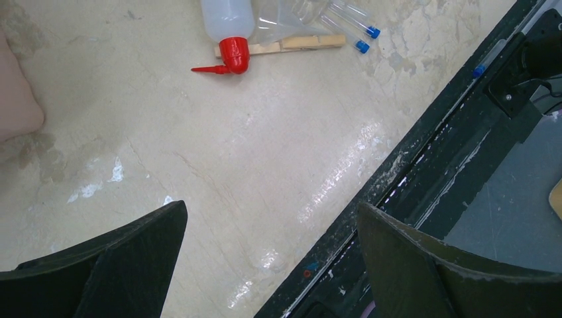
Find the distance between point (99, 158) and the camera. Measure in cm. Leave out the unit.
33.5
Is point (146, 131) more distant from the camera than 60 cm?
No
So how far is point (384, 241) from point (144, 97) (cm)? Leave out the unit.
33.6
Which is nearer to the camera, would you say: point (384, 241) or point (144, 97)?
point (384, 241)
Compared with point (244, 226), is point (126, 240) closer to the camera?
Yes
